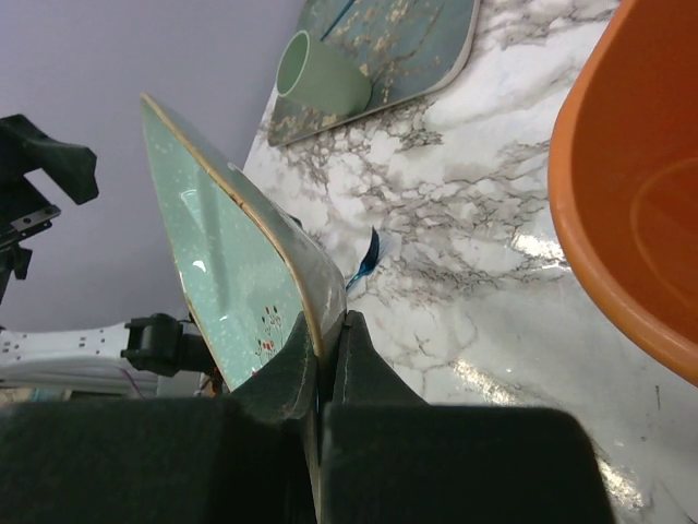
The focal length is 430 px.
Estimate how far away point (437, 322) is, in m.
0.38
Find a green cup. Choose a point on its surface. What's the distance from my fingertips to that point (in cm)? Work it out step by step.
Where the fingertips would meet: pixel (334, 321), depth ~ 14.9 cm
Green cup: pixel (316, 76), depth ~ 49.4 cm
Forward = object depth - fingertip depth = 49.4 - 14.9 = 34.5 cm
Right of the fingertips ~ -3.5 cm
Down from the fingertips ~ -23.6 cm
Total distance = sqrt(forward**2 + right**2 + down**2) = sqrt(34.5**2 + (-3.5)**2 + (-23.6)**2) = 41.9 cm
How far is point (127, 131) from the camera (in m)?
0.81
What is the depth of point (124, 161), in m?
0.82
